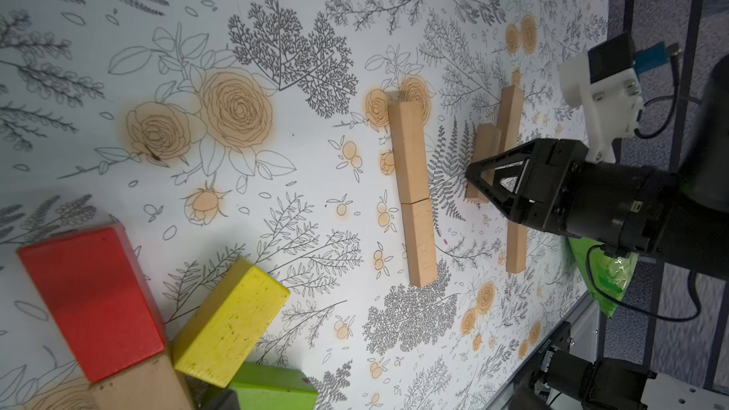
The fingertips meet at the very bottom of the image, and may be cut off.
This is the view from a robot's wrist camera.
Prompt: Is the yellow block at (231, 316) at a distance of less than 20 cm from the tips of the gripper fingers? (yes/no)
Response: yes

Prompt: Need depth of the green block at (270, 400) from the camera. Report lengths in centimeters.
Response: About 16.6 cm from the camera.

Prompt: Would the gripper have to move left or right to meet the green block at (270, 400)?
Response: It's left for the green block at (270, 400).

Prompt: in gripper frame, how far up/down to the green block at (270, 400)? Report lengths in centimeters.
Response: The gripper should go 6.6 cm down.

